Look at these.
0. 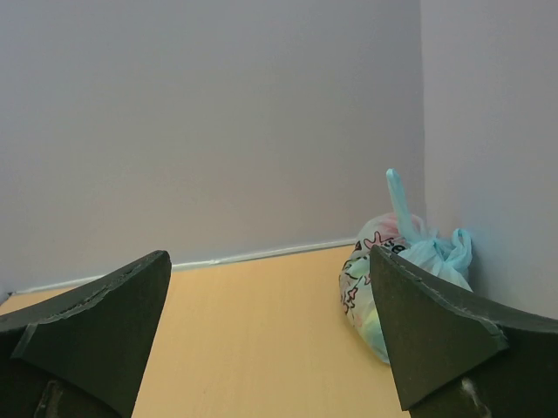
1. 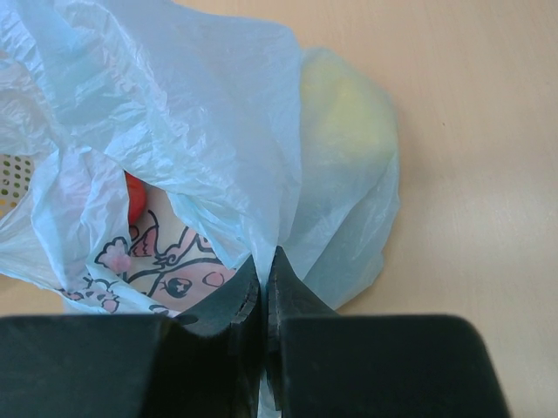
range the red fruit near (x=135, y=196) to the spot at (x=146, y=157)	7.1 inches
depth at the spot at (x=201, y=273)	11.6 inches
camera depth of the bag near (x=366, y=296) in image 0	21.5 inches
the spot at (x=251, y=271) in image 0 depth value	32.6 inches
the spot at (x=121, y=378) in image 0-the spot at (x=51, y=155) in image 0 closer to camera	The spot at (x=121, y=378) in image 0
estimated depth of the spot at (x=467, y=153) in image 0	23.3 inches
